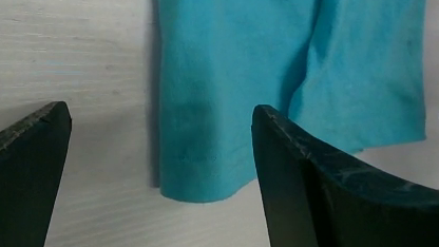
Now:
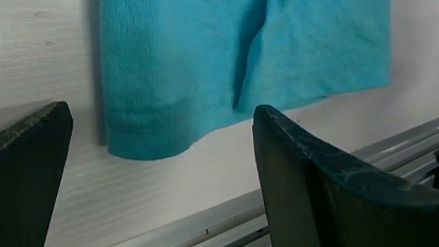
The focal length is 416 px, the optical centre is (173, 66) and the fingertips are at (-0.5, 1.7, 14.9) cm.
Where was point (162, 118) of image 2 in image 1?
[213, 164]
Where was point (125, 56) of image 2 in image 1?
[180, 106]
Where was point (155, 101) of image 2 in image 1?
[207, 148]
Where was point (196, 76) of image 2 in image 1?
[242, 127]
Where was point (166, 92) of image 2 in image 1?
[216, 140]
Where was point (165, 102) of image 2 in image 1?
[215, 149]
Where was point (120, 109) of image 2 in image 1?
[175, 154]
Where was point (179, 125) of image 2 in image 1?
[227, 171]
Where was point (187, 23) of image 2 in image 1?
[235, 78]
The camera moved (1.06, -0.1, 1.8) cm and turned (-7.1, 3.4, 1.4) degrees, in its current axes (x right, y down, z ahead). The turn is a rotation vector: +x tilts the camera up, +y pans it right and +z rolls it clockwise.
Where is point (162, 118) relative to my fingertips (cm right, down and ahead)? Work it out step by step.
In image 1: (213, 164)
Lens distortion: small
With the camera's turn undone = (213, 164) rotated by (7.1, -3.4, -1.4) degrees = (189, 110)
Disparity in x = 189 − 162 = 27 px
Pixels from centre = 189 − 173 = 16 px
Depth = (focal length × move right − pixels from centre × move ahead) ÷ disparity = (416 × 1.06 − 16 × 1.8) ÷ 27 = (440.96 − 28.8) ÷ 27 = 412.16 ÷ 27 = 15.3 cm
Right of the camera = (x − centre x) × depth ÷ focal length = (162 − 173) × 15.3 ÷ 416 = -0.4 cm
Down from the camera = (y − centre y) × depth ÷ focal length = (118 − 66) × 15.3 ÷ 416 = 1.9 cm
Offset = (right, down, depth) − fingertips = (-0.4, 1.9, 15.3) − (-0.5, 1.7, 14.9) = (0.1, 0.2, 0.4) cm
Would closing now pinch that exact spot? yes
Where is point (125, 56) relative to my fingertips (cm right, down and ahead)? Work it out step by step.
In image 1: (180, 106)
Lens distortion: small
With the camera's turn undone = (180, 106) rotated by (7.1, -3.4, -1.4) degrees = (156, 54)
Disparity in x = 156 − 125 = 31 px
Pixels from centre = 156 − 173 = -17 px
Depth = (focal length × move right − pixels from centre × move ahead) ÷ disparity = (416 × 1.06 − (-17) × 1.8) ÷ 31 = (440.96 − (-30.6)) ÷ 31 = 471.56 ÷ 31 = 15.2 cm
Right of the camera = (x − centre x) × depth ÷ focal length = (125 − 173) × 15.2 ÷ 416 = -1.8 cm
Down from the camera = (y − centre y) × depth ÷ focal length = (56 − 66) × 15.2 ÷ 416 = -0.4 cm
Offset = (right, down, depth) − fingertips = (-1.8, -0.4, 15.2) − (-0.5, 1.7, 14.9) = (-1.3, -2.1, 0.3) cm
Would closing now pinch that exact spot? no
